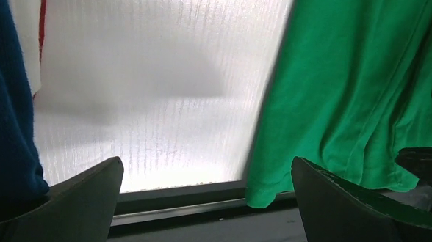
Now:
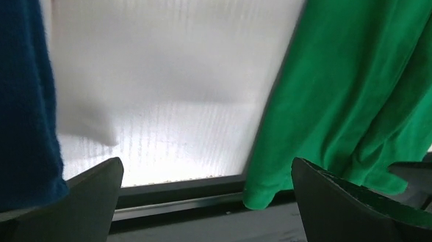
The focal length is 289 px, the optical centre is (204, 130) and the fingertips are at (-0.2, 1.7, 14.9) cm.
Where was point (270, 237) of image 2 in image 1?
out of view
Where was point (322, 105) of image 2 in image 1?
[316, 105]
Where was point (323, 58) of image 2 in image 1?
[315, 57]
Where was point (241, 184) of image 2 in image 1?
[240, 190]
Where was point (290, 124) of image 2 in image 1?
[287, 122]
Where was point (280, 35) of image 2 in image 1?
[271, 36]
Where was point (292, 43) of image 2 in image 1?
[283, 44]
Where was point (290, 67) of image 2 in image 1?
[283, 66]
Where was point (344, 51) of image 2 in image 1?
[335, 51]
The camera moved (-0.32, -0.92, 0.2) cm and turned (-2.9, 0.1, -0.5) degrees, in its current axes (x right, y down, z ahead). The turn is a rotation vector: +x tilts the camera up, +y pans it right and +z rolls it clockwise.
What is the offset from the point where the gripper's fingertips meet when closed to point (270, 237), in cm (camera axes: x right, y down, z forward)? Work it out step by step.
In image 1: out of view, so can't triangulate
Depth ≈ 26.8 cm
Right of the camera ≈ 6.2 cm
Down from the camera ≈ 10.1 cm
From the fingertips = (right, down, depth) - fingertips = (6.2, 10.1, 26.8) - (-0.2, 1.7, 14.9) = (6.4, 8.4, 11.9) cm
If I closed now, would that point be between the fingertips? no
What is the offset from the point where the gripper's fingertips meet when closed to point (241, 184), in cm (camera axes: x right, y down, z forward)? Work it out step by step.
In image 1: (240, 190)
Lens distortion: small
Without the rotation = (240, 190) rotated by (2.9, -0.1, 0.5) degrees = (239, 175)
Parallax in y = 175 - 184 = -9 px, too small to triangulate
Depth ≈ 21.7 cm
Right of the camera = (x - centre x) · depth / focal length = (241 - 204) · 21.7 / 289 = 2.8 cm
Down from the camera = (y - centre y) · depth / focal length = (184 - 130) · 21.7 / 289 = 4.1 cm
From the fingertips = (right, down, depth) - fingertips = (2.8, 4.1, 21.7) - (-0.2, 1.7, 14.9) = (3.0, 2.4, 6.8) cm
If I closed now, would that point be between the fingertips? no
